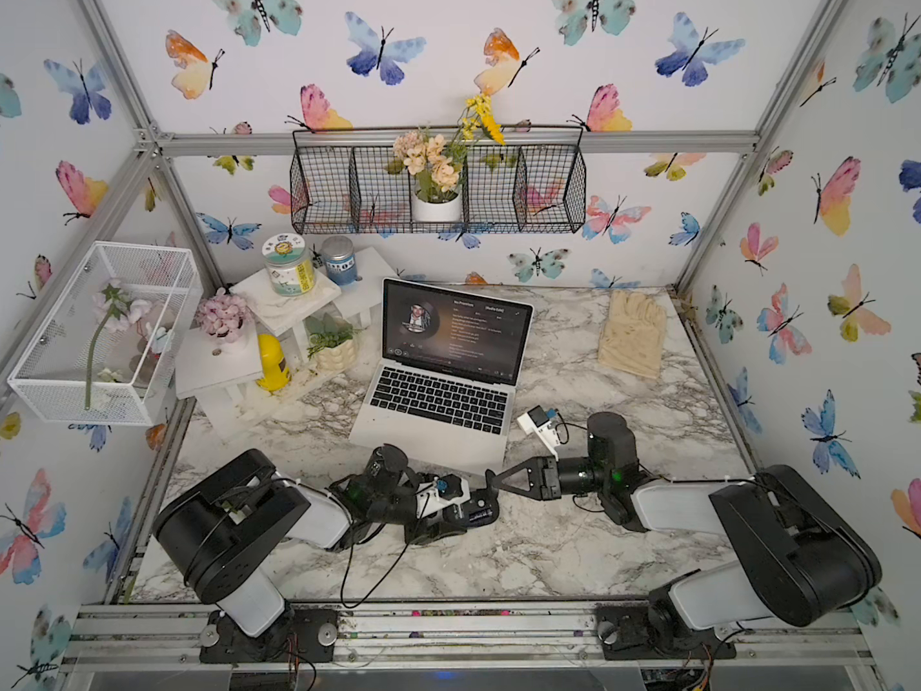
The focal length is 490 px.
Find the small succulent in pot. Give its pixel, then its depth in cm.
(333, 349), 98.7 cm
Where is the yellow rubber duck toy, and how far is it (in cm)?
(273, 378), 98.2 cm
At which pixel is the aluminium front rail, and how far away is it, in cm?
(413, 635), 76.2 cm
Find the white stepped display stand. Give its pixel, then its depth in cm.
(202, 368), 102.5 cm
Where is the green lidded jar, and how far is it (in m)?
(292, 264), 0.847 m
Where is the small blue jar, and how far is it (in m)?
(338, 250), 0.985 m
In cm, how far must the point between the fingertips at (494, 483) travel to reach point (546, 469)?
9.5
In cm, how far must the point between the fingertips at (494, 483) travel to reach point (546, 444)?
10.7
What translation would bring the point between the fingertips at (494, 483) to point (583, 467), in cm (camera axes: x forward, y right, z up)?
-3.4, 13.4, 3.6
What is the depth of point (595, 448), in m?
0.733
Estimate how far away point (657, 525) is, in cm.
63.9
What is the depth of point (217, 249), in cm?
117.3
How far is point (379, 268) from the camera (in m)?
1.060
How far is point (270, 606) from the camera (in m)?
0.622
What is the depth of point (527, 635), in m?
0.764
